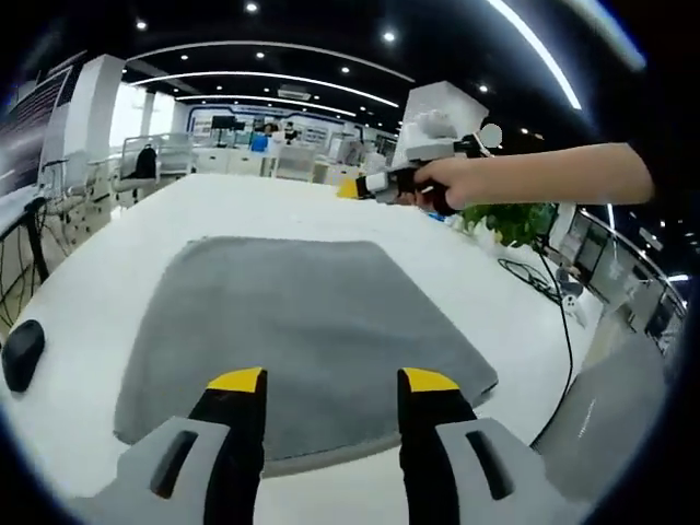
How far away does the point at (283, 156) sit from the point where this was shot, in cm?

259.0cm

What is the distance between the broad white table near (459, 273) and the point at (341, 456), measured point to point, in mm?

465mm

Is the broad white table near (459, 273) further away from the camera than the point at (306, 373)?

yep

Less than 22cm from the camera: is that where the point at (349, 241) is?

nope

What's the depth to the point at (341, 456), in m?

0.124m

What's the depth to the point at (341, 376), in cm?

19.3cm

